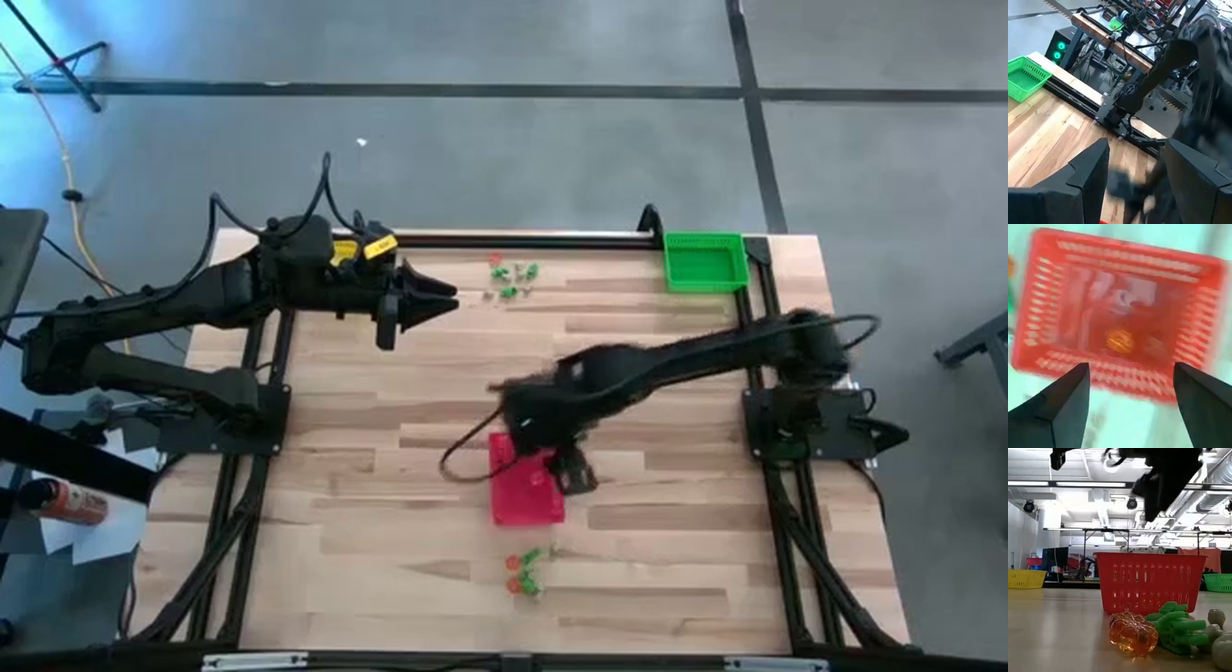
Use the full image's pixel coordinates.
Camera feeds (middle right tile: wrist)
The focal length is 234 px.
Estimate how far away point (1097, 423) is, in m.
0.242
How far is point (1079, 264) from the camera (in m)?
0.232
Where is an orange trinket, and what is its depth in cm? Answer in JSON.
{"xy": [1120, 341], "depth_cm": 23.3}
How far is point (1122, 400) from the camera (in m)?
0.238
